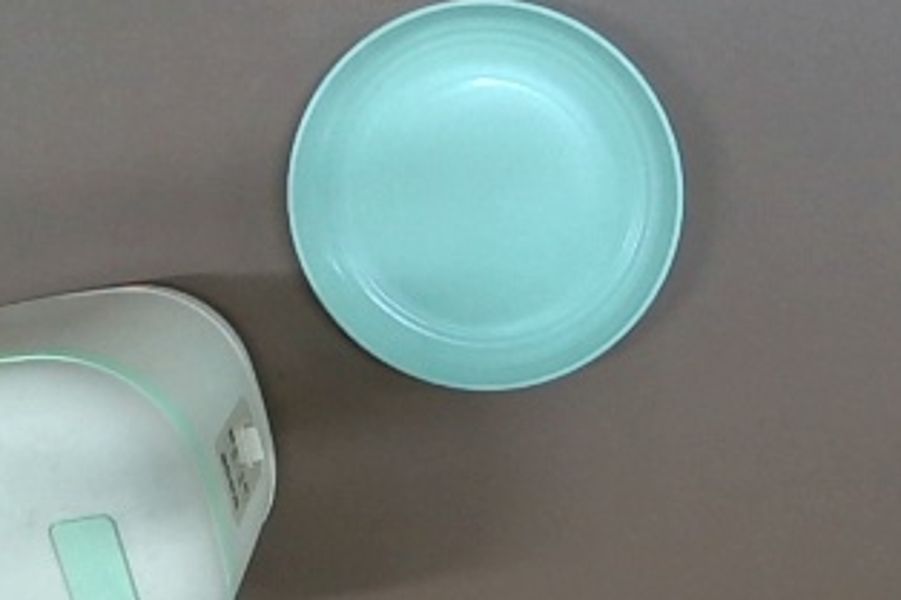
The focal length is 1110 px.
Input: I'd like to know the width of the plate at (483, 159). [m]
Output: My estimate is 0.198 m.
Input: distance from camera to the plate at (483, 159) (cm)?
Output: That's 57.0 cm.
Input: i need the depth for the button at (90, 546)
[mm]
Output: I'd estimate 435 mm.
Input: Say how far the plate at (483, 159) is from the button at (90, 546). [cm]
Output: Roughly 26.7 cm in a straight line.
